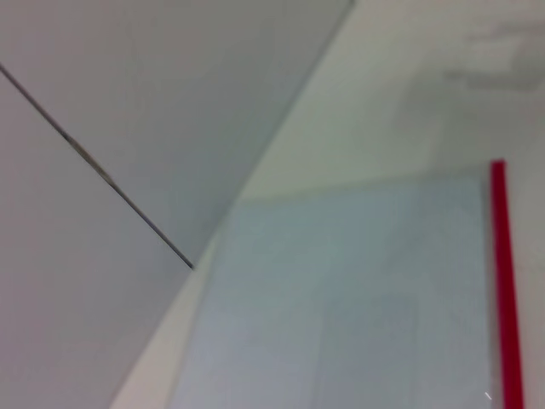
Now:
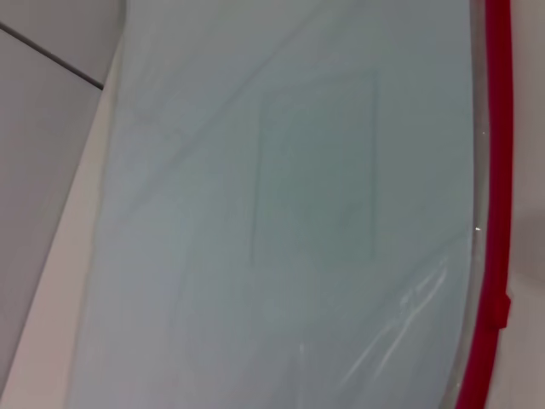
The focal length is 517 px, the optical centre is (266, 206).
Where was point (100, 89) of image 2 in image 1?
[191, 269]
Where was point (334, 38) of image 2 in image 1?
[375, 266]
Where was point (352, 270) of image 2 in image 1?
out of view
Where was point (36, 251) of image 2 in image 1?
[113, 388]
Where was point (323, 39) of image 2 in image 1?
[367, 265]
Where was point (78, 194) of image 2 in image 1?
[157, 347]
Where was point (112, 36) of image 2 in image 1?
[209, 233]
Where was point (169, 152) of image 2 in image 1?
[239, 326]
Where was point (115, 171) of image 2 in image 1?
[191, 333]
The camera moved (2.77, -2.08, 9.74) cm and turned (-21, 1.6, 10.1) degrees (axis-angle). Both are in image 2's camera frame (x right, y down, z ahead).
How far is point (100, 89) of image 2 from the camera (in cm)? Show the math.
Match in image 1: (191, 269)
Lens distortion: small
Without the rotation = (191, 269) rotated by (21, -1.6, -10.1) degrees = (170, 92)
Shift in x = 170 − 100 = 70 px
Pixels from centre = 170 − 266 = -96 px
Depth = (focal length × move right − pixels from centre × move ahead) ÷ shift = (517 × 2.77 − (-96) × 9.74) ÷ 70 = (1432.09 − (-935.04)) ÷ 70 = 2367.13 ÷ 70 = 33.8 cm
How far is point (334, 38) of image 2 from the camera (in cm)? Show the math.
Match in image 1: (375, 266)
Lens distortion: small
Without the rotation = (375, 266) rotated by (21, -1.6, -10.1) degrees = (355, 55)
Shift in x = 355 − 334 = 21 px
Pixels from centre = 355 − 266 = 89 px
Depth = (focal length × move right − pixels from centre × move ahead) ÷ shift = (517 × 2.77 − 89 × 9.74) ÷ 21 = (1432.09 − 866.86) ÷ 21 = 565.23 ÷ 21 = 26.9 cm
